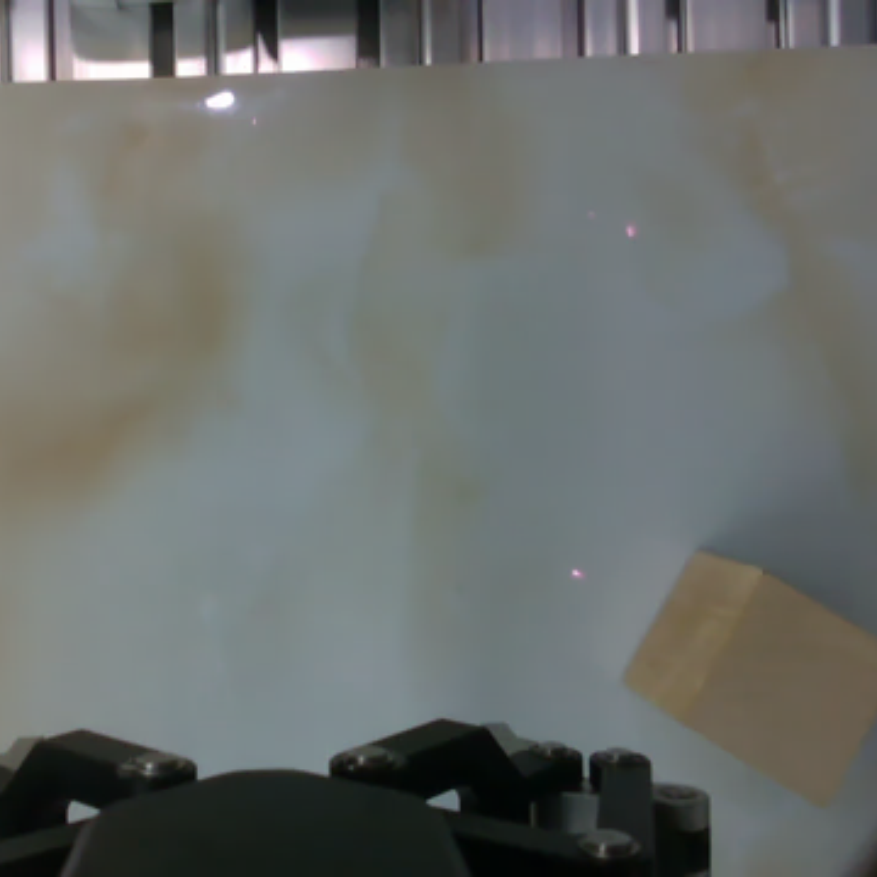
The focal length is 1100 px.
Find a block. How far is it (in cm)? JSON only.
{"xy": [753, 666], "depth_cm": 36.4}
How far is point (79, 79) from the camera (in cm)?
42.3
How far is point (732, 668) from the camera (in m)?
0.364
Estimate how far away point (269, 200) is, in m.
0.423
